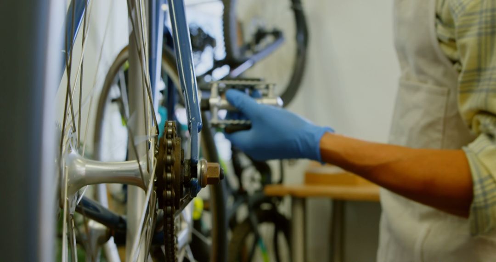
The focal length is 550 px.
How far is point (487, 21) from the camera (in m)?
0.67
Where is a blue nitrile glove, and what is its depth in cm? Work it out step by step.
Pixel: (274, 131)
Endpoints: (225, 97), (320, 150)
Size in pixels = sqrt((320 - 225)^2 + (150 - 97)^2) = 109 px
True size ≈ 16.4 cm
Distance = focal length * true size / size in pixels = 550 * 16.4 / 109 = 82.8 cm
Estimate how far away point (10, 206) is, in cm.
39.1
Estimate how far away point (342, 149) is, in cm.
76.9
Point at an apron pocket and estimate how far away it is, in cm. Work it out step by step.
Pixel: (419, 115)
Endpoints: (414, 147), (425, 83)
Size in pixels = sqrt((425 - 414)^2 + (147 - 83)^2) = 65 px
True size ≈ 9.5 cm
Distance = focal length * true size / size in pixels = 550 * 9.5 / 65 = 80.4 cm
